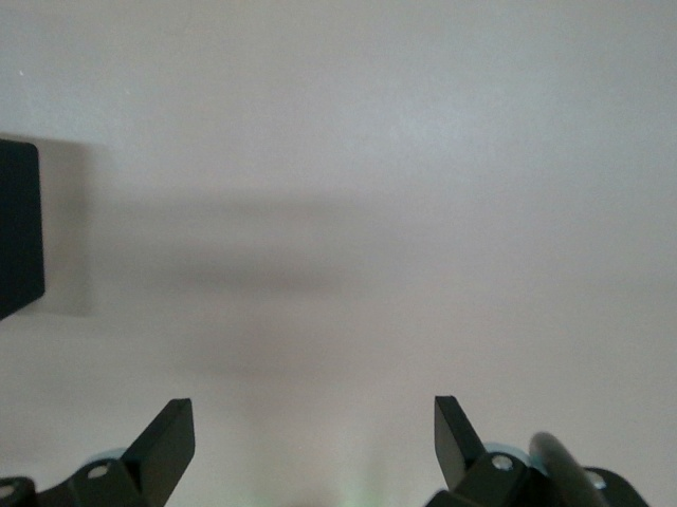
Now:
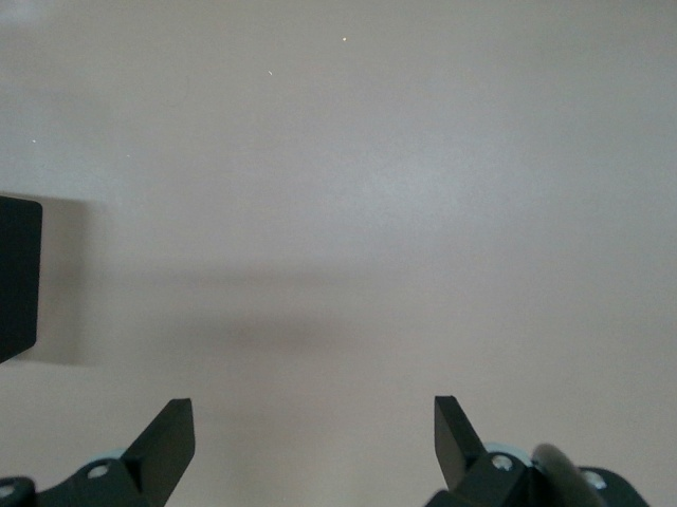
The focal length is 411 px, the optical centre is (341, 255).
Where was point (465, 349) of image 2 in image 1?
[490, 311]
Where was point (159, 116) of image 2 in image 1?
[159, 46]
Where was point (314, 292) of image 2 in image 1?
[332, 247]
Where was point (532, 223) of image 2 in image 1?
[575, 178]
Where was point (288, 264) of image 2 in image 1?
[304, 217]
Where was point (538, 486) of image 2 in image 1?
on the gripper
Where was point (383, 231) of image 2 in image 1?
[409, 183]
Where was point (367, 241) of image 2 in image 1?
[391, 194]
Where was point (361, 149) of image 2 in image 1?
[388, 89]
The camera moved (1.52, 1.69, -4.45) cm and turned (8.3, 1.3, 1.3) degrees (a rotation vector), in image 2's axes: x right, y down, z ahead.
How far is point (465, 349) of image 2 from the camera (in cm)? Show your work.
Match in image 1: (490, 311)
Lens distortion: small
With the camera's turn undone = (490, 311) rotated by (-8.3, -1.3, -1.3) degrees = (486, 369)
Parallax in x = 486 - 465 = 21 px
Pixels from centre = 486 - 341 = 145 px
Depth = (focal length × move right - pixels from centre × move ahead) / parallax = (411 × 1.52 - 145 × (-4.45)) / 21 = (624.72 - (-645.25)) / 21 = 1269.97 / 21 = 60.5 cm
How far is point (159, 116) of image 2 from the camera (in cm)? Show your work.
Match in image 1: (159, 46)
Lens distortion: small
With the camera's turn undone = (159, 46) rotated by (-8.3, -1.3, -1.3) degrees = (155, 119)
Parallax in x = 155 - 159 = -4 px, too small to triangulate
Estimated depth ≈ 59.5 cm
